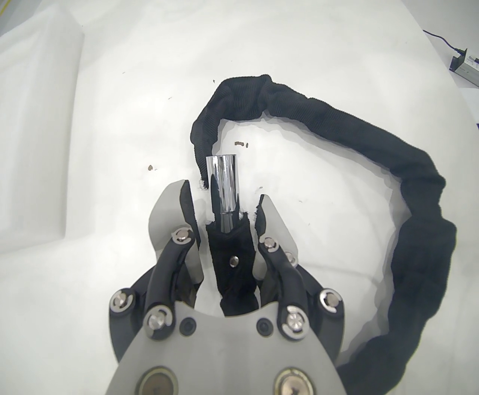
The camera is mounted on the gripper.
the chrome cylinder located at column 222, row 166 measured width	1.8 cm
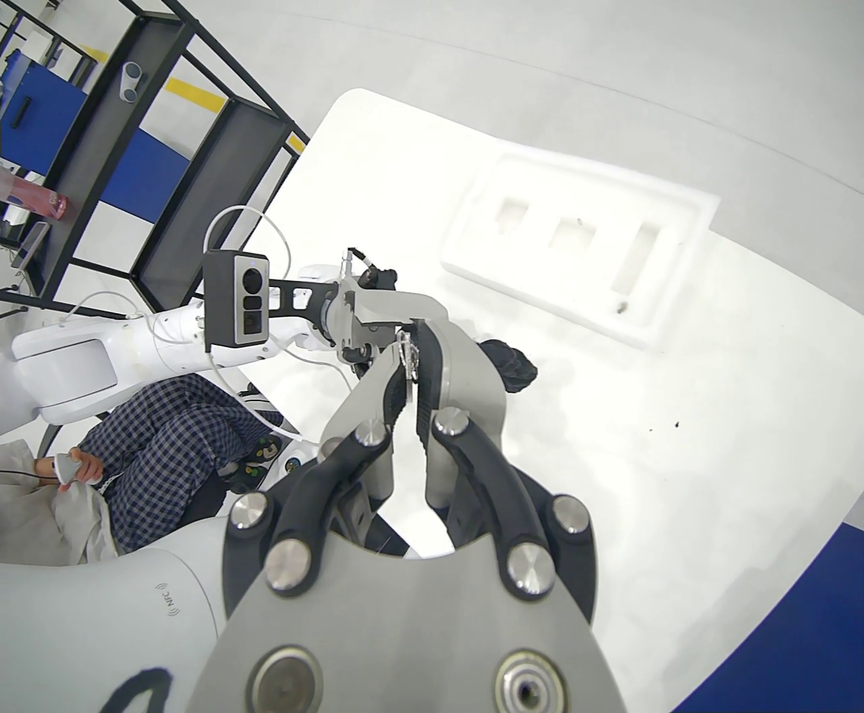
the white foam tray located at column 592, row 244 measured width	21.4 cm
